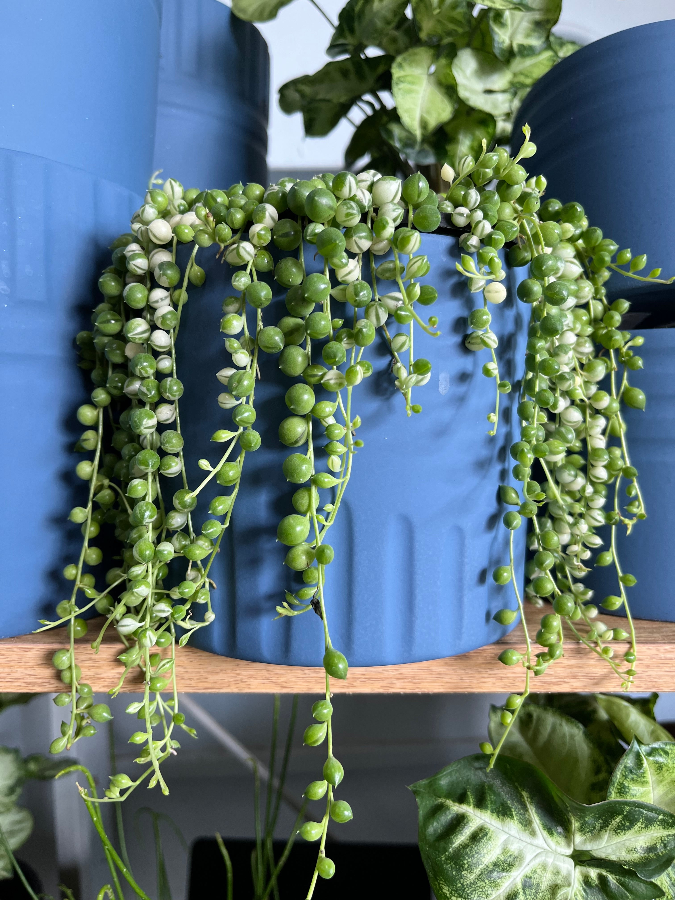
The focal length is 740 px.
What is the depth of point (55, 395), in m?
0.23
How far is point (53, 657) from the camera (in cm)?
21.8
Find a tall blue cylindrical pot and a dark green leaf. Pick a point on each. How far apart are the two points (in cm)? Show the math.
Tall blue cylindrical pot: pixel (387, 498), depth ≈ 20.0 cm
Dark green leaf: pixel (555, 750), depth ≈ 27.9 cm
Gap across the image ≈ 12.2 cm
Depth gap = 27.9 - 20.0 = 7.9 cm
Straight-line distance = √(gap across the image² + depth gap²) = √(12.2² + 7.9²) = 14.5 cm
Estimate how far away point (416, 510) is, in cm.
20.2
